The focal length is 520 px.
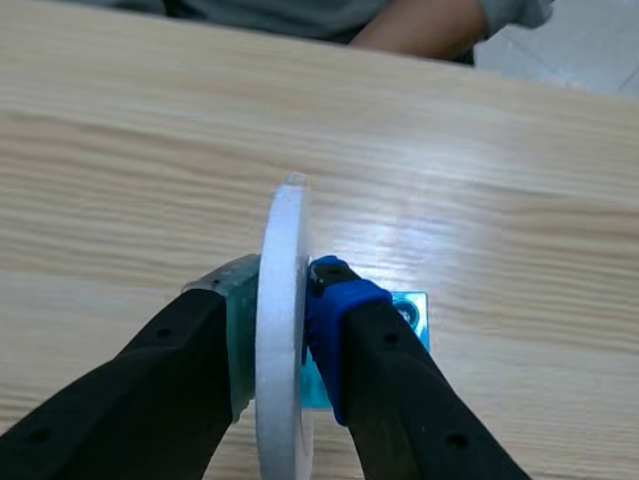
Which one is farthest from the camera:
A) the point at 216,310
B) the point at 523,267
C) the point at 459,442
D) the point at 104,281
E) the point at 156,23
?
the point at 156,23

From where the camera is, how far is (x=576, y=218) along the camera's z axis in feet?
0.90

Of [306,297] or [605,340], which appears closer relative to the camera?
[306,297]

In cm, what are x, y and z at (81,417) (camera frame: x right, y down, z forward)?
(-3.1, 2.3, 6.7)

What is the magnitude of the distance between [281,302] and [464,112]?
23.5 centimetres

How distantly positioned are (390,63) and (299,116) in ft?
0.22

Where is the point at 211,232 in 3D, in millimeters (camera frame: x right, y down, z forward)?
(-52, -3, 252)

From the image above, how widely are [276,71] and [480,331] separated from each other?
0.591 feet

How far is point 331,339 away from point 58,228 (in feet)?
0.62

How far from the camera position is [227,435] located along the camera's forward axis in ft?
0.70

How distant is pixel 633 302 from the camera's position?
0.847 feet

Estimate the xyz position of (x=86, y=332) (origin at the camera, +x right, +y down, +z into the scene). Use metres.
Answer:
(-0.102, 0.041, 0.227)

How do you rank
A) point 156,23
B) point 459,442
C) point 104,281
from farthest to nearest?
1. point 156,23
2. point 104,281
3. point 459,442

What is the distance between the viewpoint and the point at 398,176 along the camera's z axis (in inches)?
10.85

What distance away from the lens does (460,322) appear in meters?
0.24

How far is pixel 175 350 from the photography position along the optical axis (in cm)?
8.6

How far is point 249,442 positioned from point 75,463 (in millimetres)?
164

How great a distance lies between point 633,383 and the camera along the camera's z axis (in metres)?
0.24

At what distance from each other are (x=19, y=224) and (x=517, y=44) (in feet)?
4.00

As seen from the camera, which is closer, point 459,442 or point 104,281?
point 459,442

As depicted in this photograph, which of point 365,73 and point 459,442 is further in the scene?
point 365,73

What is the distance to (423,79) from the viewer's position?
30.5 cm

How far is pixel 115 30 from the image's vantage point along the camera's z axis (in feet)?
0.97
